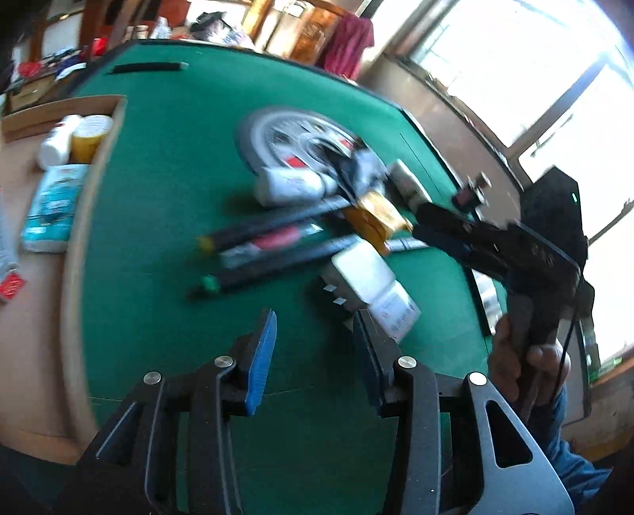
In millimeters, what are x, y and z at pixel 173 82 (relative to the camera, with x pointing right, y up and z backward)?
(-216, 274, -255)

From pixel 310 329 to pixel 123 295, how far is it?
13.9 centimetres

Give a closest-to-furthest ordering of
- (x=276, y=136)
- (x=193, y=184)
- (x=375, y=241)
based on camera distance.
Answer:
(x=193, y=184) → (x=375, y=241) → (x=276, y=136)

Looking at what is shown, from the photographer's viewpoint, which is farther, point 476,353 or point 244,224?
point 476,353

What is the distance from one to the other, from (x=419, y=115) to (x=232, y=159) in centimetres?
170.7

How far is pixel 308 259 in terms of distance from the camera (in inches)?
7.56

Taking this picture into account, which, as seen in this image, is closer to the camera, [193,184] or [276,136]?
[193,184]

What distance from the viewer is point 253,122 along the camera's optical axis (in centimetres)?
27.4

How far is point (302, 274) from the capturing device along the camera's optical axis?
0.200 m

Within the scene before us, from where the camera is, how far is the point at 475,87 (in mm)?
1002

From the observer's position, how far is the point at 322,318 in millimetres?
189

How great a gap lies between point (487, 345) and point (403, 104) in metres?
1.830

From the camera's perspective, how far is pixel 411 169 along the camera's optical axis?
0.422 m

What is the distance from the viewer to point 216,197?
0.198 m

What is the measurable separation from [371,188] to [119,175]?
262 mm

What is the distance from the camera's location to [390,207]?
0.264 meters

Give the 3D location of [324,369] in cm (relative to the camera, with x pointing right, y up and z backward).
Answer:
(0.8, -8.1, -16.9)

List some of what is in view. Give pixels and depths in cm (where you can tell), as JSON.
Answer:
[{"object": "cardboard box", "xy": [75, 238]}, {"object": "yellow cup", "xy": [89, 135]}, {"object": "white bottle", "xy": [56, 139]}, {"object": "teal packet", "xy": [54, 206]}, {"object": "charger", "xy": [363, 273], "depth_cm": 19.6}]
